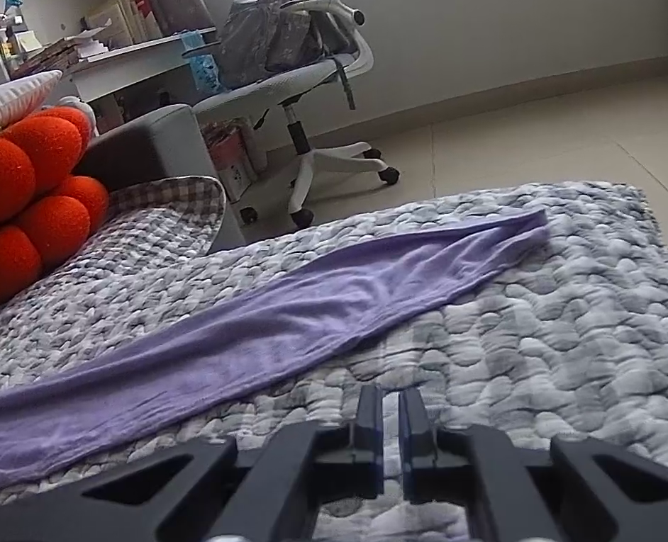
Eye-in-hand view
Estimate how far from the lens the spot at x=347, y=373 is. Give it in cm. Roughly 25.5 cm.
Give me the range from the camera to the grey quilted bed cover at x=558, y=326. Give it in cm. Roughly 23.4 cm.
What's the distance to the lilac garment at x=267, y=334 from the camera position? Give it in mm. Roughly 312 mm.
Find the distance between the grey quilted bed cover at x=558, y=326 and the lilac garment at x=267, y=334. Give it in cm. Roughly 16.5 cm.
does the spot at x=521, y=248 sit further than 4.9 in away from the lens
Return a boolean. True
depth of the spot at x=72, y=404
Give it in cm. Roughly 32.5 cm.
